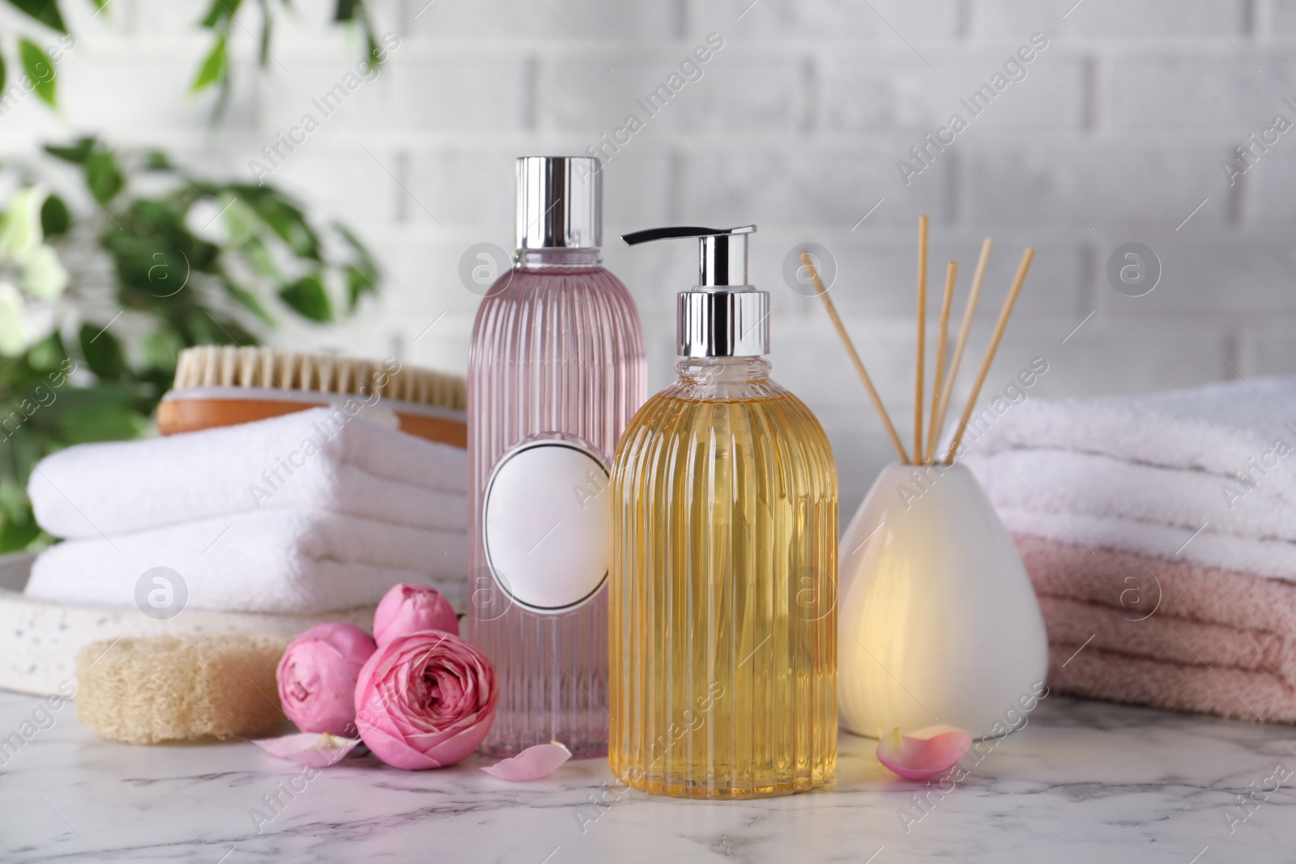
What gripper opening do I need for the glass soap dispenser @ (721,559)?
7.3 centimeters.
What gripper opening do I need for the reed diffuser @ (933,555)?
6.5 centimeters.
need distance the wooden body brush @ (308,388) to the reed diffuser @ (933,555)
26.9 centimeters.
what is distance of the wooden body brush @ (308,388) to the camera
76.5 centimeters.
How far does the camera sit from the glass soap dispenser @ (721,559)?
60.8 centimeters.
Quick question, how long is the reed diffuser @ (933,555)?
18.2 centimeters.
